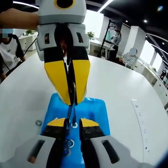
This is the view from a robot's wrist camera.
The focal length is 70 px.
- How far back from the lens is the thin metal tweezers at <74, 93>?
Options: 72 millimeters | 127 millimeters | 41 millimeters
- 72 millimeters
- Can you measure the thin metal tweezers at <74, 93> to the surface at <114, 135>?
Options: 183 millimeters | 112 millimeters
- 183 millimeters
- Distance of the surface at <93, 55> from the lens?
Options: 2571 millimeters | 3829 millimeters
- 2571 millimeters
- What's the camera's distance to the surface at <29, 126>?
Options: 18 millimeters | 33 millimeters | 115 millimeters | 61 millimeters
- 115 millimeters
- camera to the surface at <125, 83> distance pls
Options: 629 millimeters | 396 millimeters
- 396 millimeters
- Range to the surface at <113, 133>?
Options: 331 millimeters | 1416 millimeters | 684 millimeters | 160 millimeters
- 160 millimeters
- Of the surface at <24, 48> and the surface at <16, 121>, which sits deeper in the scene?
Options: the surface at <24, 48> | the surface at <16, 121>
- the surface at <24, 48>
